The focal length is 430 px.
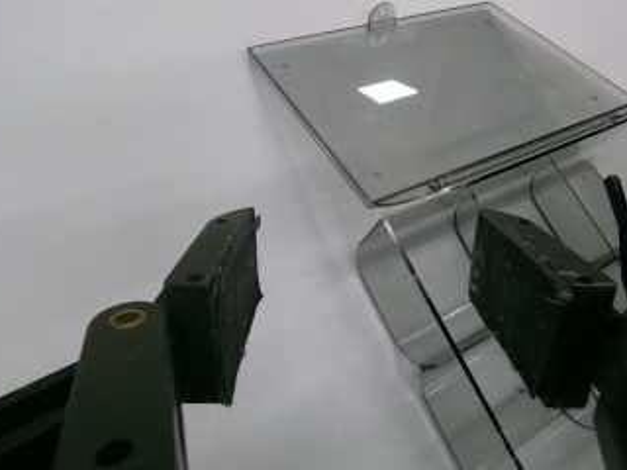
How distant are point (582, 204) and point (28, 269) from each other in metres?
0.290

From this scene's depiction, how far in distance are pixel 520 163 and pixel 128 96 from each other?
0.625 feet

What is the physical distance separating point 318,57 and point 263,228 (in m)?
0.112

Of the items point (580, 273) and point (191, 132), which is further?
point (191, 132)

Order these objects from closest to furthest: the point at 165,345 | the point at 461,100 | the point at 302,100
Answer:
the point at 165,345, the point at 302,100, the point at 461,100

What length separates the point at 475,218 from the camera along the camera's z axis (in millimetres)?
227

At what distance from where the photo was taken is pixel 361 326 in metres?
0.195

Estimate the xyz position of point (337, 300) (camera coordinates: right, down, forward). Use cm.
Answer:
(1.1, 3.0, 19.7)

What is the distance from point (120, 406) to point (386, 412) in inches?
5.99

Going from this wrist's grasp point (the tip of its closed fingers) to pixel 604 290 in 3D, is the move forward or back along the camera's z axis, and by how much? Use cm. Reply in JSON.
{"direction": "back", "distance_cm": 4.0}

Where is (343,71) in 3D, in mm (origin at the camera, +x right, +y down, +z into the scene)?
(18, -95, 247)

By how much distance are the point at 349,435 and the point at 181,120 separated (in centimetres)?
16.6

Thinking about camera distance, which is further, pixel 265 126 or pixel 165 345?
pixel 265 126

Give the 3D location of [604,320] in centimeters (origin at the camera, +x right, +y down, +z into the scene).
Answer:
(5.1, 1.5, 7.3)

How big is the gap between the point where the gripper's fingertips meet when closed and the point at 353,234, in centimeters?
10.0

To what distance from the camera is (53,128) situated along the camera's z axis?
0.196 meters

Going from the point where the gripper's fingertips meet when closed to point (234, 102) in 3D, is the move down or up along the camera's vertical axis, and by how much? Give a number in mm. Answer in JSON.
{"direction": "up", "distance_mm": 71}

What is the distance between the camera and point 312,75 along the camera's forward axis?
240mm

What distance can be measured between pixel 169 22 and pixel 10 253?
142 millimetres

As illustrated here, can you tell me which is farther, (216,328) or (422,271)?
(422,271)

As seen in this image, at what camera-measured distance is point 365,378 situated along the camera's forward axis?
0.187 metres

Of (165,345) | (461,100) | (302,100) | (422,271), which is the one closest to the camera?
(165,345)

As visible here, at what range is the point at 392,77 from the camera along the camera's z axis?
0.832 ft

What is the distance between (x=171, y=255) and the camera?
0.188m

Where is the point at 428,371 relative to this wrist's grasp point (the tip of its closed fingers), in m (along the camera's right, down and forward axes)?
(0.036, 0.055, 0.066)

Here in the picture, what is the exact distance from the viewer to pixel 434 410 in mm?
187

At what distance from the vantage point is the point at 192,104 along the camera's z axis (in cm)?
21.6
